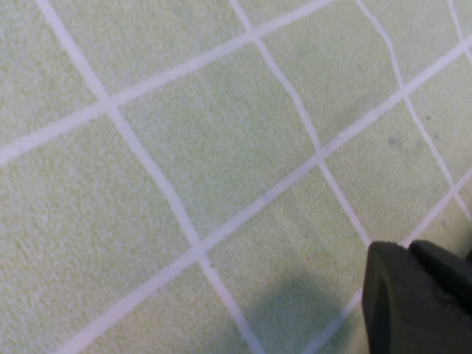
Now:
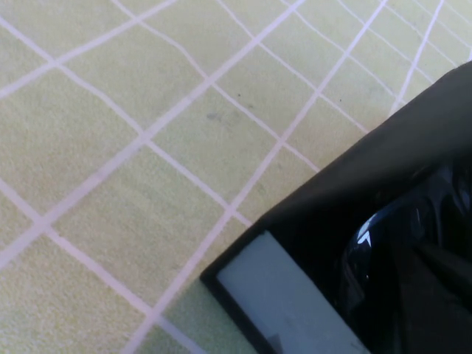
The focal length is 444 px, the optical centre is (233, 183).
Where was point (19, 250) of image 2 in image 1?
[171, 277]
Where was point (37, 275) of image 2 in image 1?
[182, 311]
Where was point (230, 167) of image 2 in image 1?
[394, 213]
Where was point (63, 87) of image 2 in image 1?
[255, 72]
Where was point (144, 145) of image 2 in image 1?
[317, 166]
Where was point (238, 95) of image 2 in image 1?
[427, 118]
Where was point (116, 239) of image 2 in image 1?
[264, 282]
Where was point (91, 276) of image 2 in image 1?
[232, 323]
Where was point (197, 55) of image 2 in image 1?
[400, 53]
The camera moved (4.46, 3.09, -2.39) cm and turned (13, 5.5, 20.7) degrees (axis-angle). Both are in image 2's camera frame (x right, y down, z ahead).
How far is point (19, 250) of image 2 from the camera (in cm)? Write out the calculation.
In image 1: (171, 277)
Lens distortion: small
With the camera's turn undone = (171, 277) rotated by (-13, -5.5, -20.7) degrees = (181, 416)
Shift in y = 416 - 250 = 166 px
Pixels from centre = 416 - 183 = 233 px
Depth = (focal length · move down - pixels from centre · move ahead) / shift = (444 · 3.09 - 233 · (-2.39)) / 166 = (1371.96 - (-556.87)) / 166 = 1928.83 / 166 = 11.6 cm
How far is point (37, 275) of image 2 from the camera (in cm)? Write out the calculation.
In image 1: (182, 311)
Lens distortion: small
With the camera's turn undone = (182, 311) rotated by (-13, -5.5, -20.7) degrees = (205, 450)
Shift in y = 450 - 275 = 175 px
Pixels from centre = 450 - 183 = 267 px
Depth = (focal length · move down - pixels from centre · move ahead) / shift = (444 · 3.09 - 267 · (-2.39)) / 175 = (1371.96 - (-638.13)) / 175 = 2010.09 / 175 = 11.5 cm
